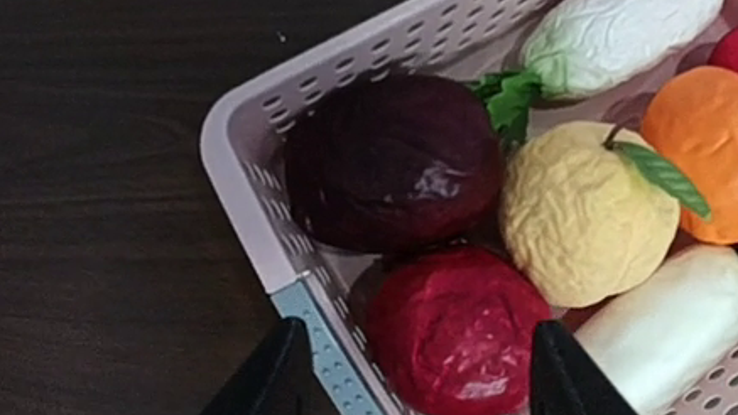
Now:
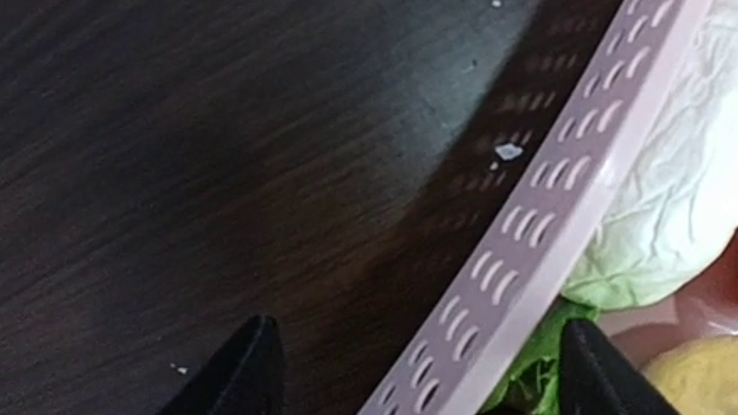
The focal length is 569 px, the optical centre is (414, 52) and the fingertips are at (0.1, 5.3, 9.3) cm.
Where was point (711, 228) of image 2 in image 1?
[619, 47]
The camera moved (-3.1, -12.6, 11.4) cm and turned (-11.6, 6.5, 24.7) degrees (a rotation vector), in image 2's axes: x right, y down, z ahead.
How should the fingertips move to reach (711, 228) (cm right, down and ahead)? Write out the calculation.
In image 1: (619, 47)
Lens distortion: too large to triangulate
Depth ≈ 12.6 cm
Right of the camera ≈ 7.5 cm
Down from the camera ≈ 4.5 cm
From the fingertips = (right, down, depth) − fingertips = (7.5, 4.5, 12.6) − (0.1, 5.3, 9.3) = (7.4, -0.8, 3.3) cm
Between the fingers? no
